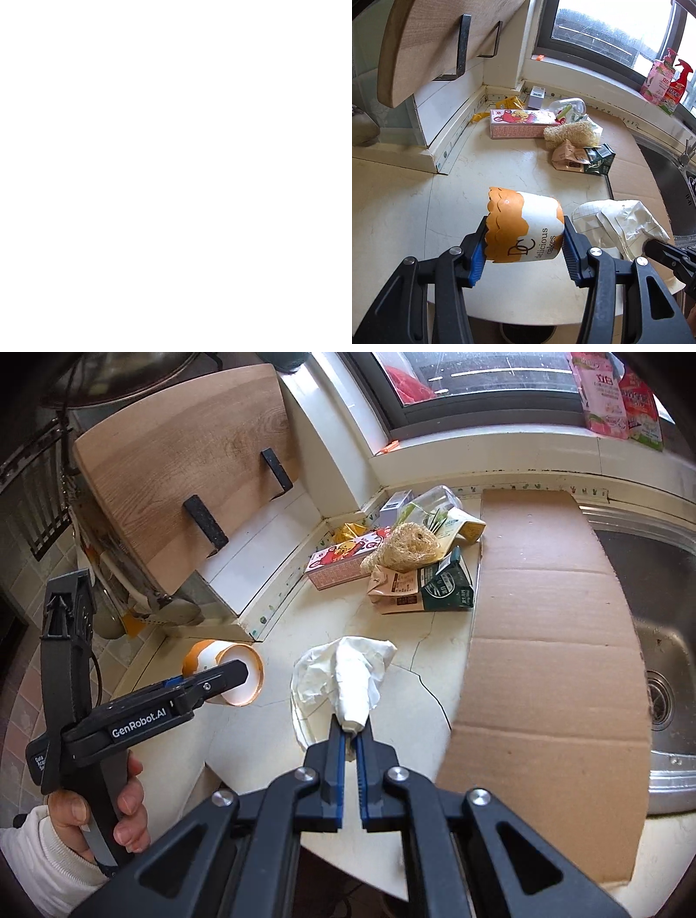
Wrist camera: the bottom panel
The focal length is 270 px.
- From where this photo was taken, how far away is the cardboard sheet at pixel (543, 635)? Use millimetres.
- 174 mm
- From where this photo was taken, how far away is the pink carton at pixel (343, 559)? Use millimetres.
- 332 mm
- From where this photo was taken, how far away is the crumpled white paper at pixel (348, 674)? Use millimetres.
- 126 mm
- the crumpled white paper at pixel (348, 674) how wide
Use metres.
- 0.053 m
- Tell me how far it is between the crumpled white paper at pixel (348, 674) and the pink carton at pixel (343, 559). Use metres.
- 0.244 m
